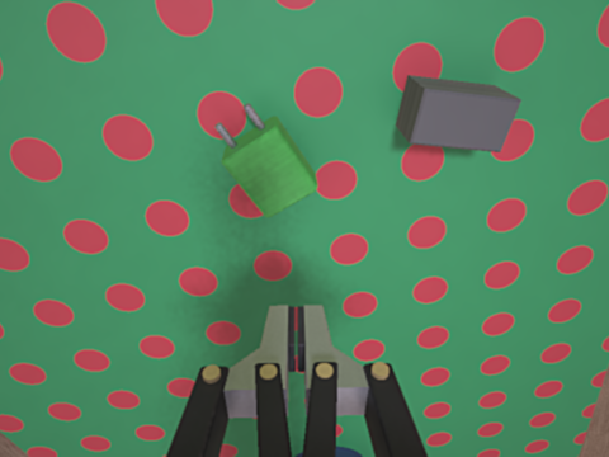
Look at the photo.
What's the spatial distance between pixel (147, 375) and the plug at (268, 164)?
23.2cm
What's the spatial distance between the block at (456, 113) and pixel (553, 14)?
7.7cm
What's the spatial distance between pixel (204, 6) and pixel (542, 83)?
18.9cm
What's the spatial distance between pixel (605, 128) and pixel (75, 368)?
42.4cm
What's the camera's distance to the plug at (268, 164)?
21.7cm
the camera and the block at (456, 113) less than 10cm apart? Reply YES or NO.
NO
